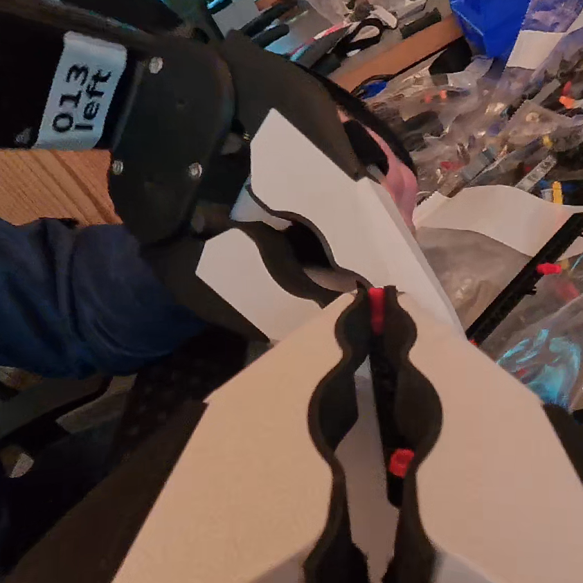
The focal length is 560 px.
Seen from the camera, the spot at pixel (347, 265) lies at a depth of 6.6 in.
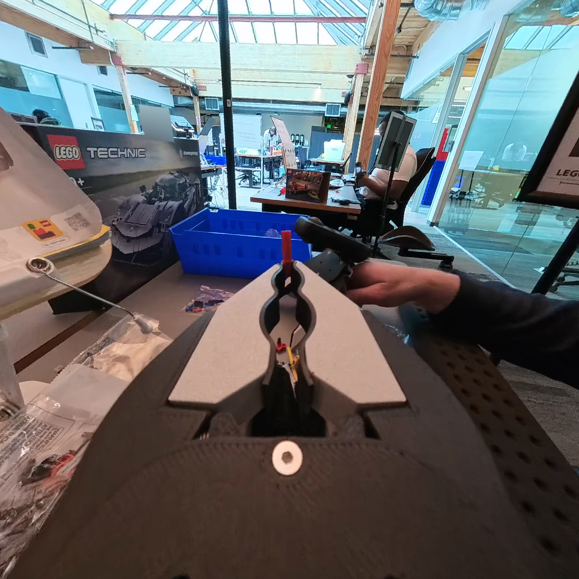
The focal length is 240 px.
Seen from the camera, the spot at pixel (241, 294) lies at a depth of 4.1 in.
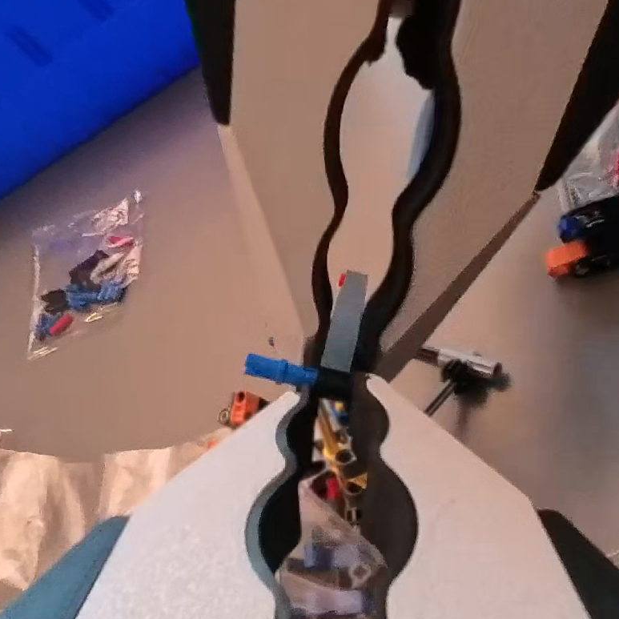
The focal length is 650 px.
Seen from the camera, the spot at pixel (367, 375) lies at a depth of 5.2 in.
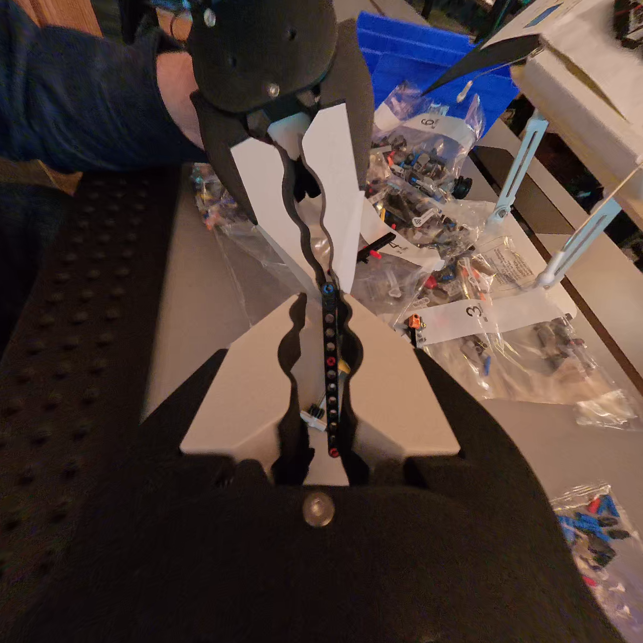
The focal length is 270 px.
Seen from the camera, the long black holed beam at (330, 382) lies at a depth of 4.5 in.
